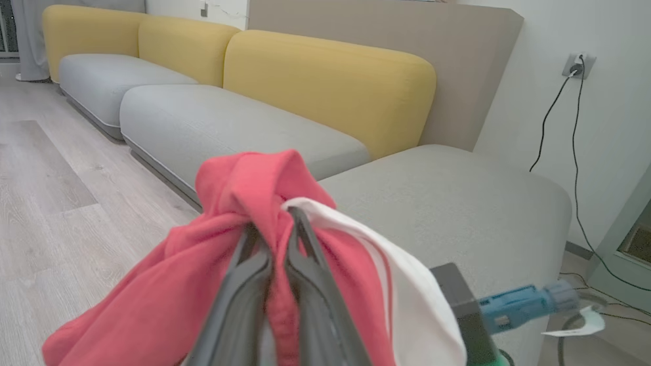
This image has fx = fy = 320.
**Question:** Please tell me the depth of the spot at pixel (39, 2) as seen from the camera. Report lengths in feet.
**Answer:** 7.9

**Question:** Please tell me the depth of the spot at pixel (390, 221) as seen from the camera. Report lengths in feet.
**Answer:** 2.2

**Question:** Please tell me the depth of the spot at pixel (382, 75) as seen from the camera. Report lengths in feet.
**Answer:** 4.2

**Question:** Please tell me the depth of the spot at pixel (103, 18) as seen from the camera. Report lengths in feet.
**Answer:** 7.3

**Question:** Please tell me the depth of the spot at pixel (340, 35) as seen from the camera. Report lengths in feet.
**Answer:** 5.5

**Question:** Please tell me the depth of the spot at pixel (263, 51) as seen from the camera. Report lengths in feet.
**Answer:** 5.5

**Question:** Judging from the image, how far is the spot at pixel (263, 51) from the spot at pixel (39, 2), in feet?
**Answer:** 7.9

